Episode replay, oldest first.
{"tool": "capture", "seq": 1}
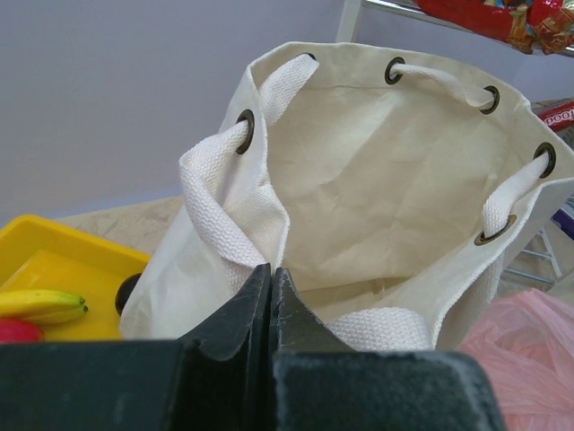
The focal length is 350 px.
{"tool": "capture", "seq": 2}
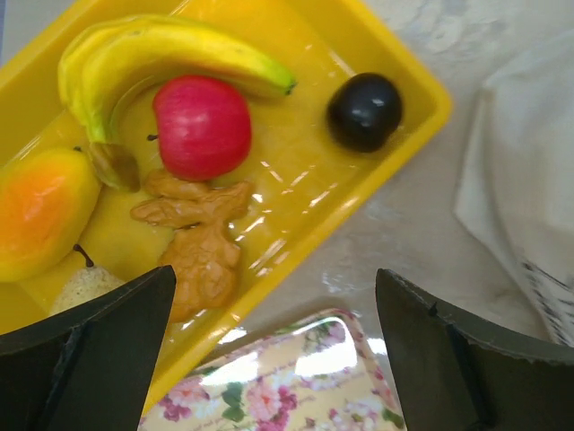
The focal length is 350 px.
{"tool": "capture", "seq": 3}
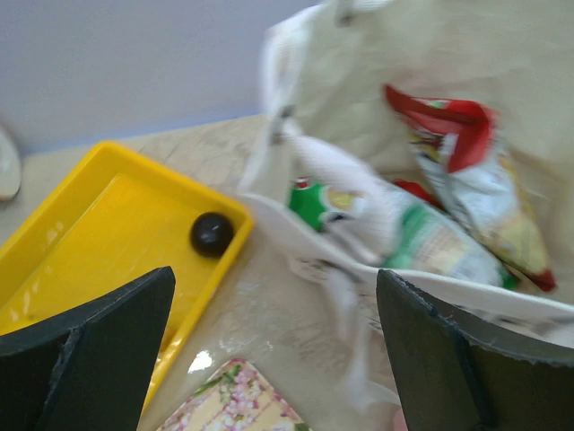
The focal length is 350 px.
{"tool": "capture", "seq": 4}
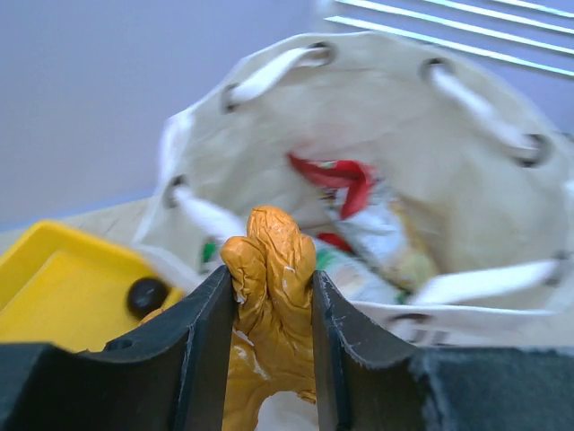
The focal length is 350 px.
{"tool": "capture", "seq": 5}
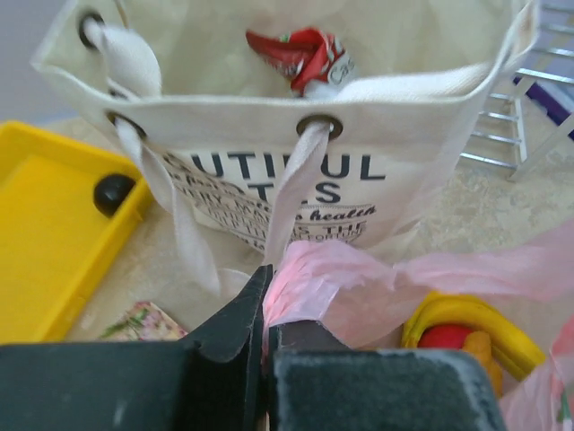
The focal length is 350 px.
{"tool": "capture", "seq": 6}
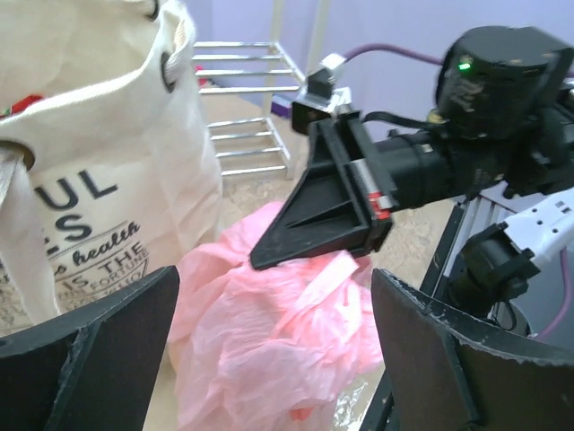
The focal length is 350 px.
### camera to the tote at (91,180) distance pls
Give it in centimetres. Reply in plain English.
The tote at (91,180) is at a depth of 23.4 centimetres.

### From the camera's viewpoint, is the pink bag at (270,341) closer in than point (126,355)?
No

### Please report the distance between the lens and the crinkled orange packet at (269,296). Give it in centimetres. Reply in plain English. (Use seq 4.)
The z-distance from the camera to the crinkled orange packet at (269,296) is 13.9 centimetres.

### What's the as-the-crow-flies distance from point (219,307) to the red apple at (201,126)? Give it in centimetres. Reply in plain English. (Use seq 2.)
The estimated distance from the red apple at (201,126) to point (219,307) is 14.8 centimetres.

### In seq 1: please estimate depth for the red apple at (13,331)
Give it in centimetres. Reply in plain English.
From where the picture was taken, the red apple at (13,331) is about 36.1 centimetres away.

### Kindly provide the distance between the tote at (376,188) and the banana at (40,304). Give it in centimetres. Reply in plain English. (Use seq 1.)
The distance of the tote at (376,188) from the banana at (40,304) is about 40.6 centimetres.

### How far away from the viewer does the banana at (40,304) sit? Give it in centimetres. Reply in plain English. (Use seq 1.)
The distance from the camera to the banana at (40,304) is 38.2 centimetres.

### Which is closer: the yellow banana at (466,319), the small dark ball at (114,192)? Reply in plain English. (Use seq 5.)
Of the yellow banana at (466,319) and the small dark ball at (114,192), the one in front from the camera's view is the yellow banana.

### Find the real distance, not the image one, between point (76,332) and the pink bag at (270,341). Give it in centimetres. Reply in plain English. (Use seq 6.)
Point (76,332) and the pink bag at (270,341) sit about 14.0 centimetres from each other.

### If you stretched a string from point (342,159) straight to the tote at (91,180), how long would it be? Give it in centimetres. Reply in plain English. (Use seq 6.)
distance from point (342,159) to the tote at (91,180) is roughly 17.2 centimetres

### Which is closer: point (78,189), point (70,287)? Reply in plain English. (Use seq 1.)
Looking at point (78,189) and point (70,287), what sits nearer the lens is point (70,287).

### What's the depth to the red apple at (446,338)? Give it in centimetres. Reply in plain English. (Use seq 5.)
The depth of the red apple at (446,338) is 37.3 centimetres.

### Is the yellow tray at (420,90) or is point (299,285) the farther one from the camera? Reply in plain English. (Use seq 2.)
Between the yellow tray at (420,90) and point (299,285), the more distant from the lens is point (299,285).

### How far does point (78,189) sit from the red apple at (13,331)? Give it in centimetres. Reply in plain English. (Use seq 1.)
The actual distance between the red apple at (13,331) and point (78,189) is close to 24.3 centimetres.

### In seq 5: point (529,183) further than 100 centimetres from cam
No

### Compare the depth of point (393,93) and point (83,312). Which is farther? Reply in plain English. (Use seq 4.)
Of point (393,93) and point (83,312), the camera is farther from point (83,312).

